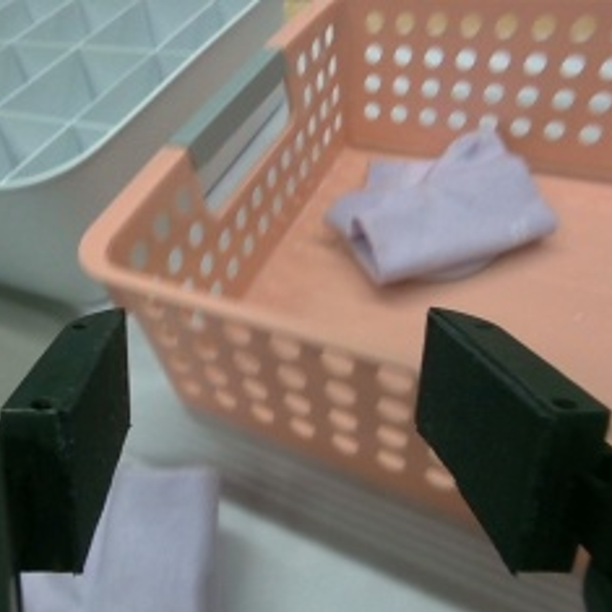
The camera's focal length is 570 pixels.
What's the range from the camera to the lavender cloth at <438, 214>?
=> Roughly 242 mm
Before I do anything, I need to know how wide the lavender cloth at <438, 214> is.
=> Roughly 82 mm
